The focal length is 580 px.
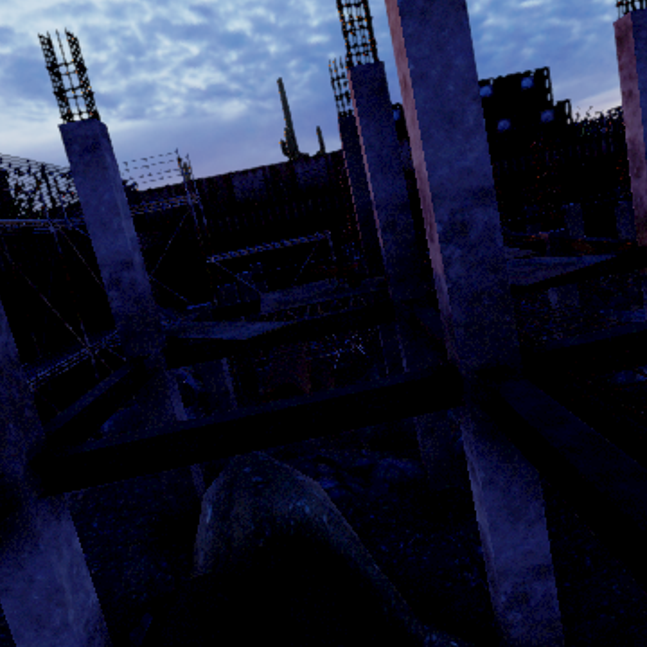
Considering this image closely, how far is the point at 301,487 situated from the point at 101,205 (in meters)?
6.02

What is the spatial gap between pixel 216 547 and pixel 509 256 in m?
9.06

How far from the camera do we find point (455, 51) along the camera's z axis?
510 centimetres

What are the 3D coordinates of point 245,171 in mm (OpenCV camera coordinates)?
(-4805, -9514, 36409)

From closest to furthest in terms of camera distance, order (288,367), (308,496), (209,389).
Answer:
(308,496) < (209,389) < (288,367)

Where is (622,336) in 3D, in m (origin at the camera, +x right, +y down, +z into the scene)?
(3.15, 0.14, 5.86)

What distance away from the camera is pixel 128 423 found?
15960 mm

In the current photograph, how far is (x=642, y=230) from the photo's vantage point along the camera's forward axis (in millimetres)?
10728

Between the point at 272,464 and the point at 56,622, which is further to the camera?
the point at 272,464

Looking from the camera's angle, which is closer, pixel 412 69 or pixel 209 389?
pixel 412 69

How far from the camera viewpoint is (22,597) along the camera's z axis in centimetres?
598

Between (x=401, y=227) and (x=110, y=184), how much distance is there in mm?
5113

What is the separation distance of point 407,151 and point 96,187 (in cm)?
2900

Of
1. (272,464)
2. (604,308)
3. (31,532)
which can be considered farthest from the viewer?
(604,308)

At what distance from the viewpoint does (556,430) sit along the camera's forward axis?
3.93m

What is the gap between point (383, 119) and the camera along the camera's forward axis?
9.98 metres

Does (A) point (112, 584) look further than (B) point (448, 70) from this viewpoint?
Yes

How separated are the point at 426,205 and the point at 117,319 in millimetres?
6883

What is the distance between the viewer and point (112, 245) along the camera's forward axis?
1031cm

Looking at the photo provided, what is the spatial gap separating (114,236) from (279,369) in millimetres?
8023

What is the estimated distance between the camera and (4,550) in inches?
232

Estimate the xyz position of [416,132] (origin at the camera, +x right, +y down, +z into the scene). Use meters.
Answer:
(0.89, -1.81, 5.40)

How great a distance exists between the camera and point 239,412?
599cm
